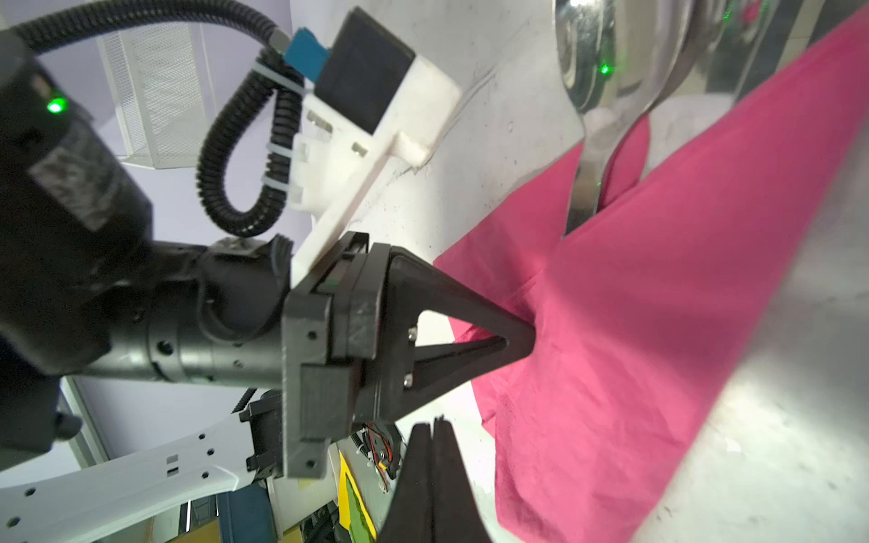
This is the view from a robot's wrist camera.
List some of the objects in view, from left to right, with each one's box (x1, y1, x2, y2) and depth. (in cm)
- metal spoon: [554, 0, 721, 235]; 10.3 cm
- metal spoon: [652, 0, 730, 108]; 8.5 cm

